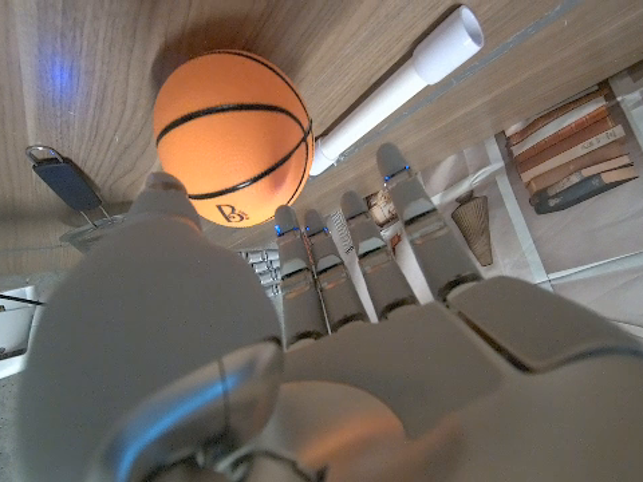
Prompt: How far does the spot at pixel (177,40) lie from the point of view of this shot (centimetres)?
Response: 20.0 centimetres

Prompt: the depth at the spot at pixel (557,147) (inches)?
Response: 18.7 inches

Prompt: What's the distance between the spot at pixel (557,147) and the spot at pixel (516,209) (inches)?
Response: 4.0 inches

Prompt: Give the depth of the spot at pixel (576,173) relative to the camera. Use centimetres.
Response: 46.0 centimetres

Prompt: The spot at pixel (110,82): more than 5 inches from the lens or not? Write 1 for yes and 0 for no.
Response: 1

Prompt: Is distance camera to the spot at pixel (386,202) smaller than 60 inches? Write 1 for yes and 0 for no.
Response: 1

